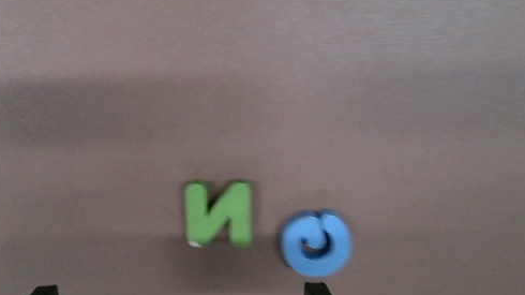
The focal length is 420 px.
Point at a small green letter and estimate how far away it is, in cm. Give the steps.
Position in the image: (231, 208)
Endpoints: (185, 214), (251, 214)
Size in the image = 251 - 185 = 66 px
Real size: about 3.0 cm
Depth = focal length * real size / size in the image = 420 * 3.0 / 66 = 19.1 cm
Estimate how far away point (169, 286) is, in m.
0.208
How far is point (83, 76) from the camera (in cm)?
19.0
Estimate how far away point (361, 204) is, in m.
0.197
